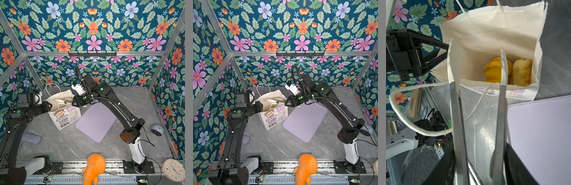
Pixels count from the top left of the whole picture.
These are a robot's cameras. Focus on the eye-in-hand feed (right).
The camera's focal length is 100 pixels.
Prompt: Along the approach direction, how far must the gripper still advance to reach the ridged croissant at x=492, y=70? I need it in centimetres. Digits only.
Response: 27.9

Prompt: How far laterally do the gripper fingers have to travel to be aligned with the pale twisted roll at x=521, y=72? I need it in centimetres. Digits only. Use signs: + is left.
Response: -12.7

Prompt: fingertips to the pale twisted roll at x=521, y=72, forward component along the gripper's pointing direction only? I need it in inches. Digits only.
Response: 9.1

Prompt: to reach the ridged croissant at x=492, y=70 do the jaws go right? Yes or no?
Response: Yes

